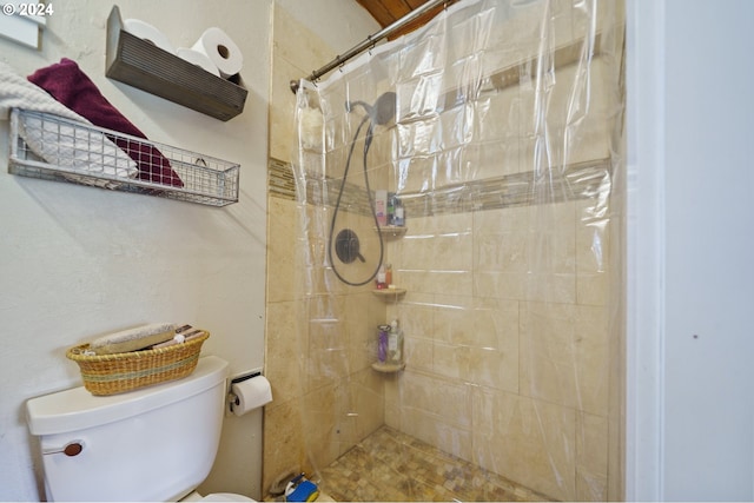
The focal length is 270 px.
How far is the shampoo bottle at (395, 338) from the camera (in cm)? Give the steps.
Edge pixels: (395, 318), (395, 364)
Actual size ≈ 23.0 cm
Size in the image = 364 - 318 = 46 px
Distance from the camera = focal length × actual size / size in the image = 270 × 23.0 / 46 = 135.0 cm
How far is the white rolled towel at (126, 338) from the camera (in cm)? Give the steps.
Edge pixels: (87, 349), (176, 328)
Actual size ≈ 23.1 cm
Size in the image = √((176 - 87)² + (349 - 328)²) = 91 px
Distance from the camera = focal length × actual size / size in the image = 270 × 23.1 / 91 = 68.5 cm
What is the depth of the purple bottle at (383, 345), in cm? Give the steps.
Edge pixels: (384, 324), (381, 362)
Actual size ≈ 19.3 cm
Size in the image = √((384 - 381)² + (362 - 324)²) = 38 px
Distance from the camera = focal length × actual size / size in the image = 270 × 19.3 / 38 = 137.1 cm
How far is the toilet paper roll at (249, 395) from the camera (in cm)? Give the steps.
Edge pixels: (230, 402), (271, 388)
Actual size ≈ 16.1 cm
Size in the image = √((271 - 230)² + (402 - 388)²) = 43 px
Distance from the camera = focal length × actual size / size in the image = 270 × 16.1 / 43 = 101.1 cm
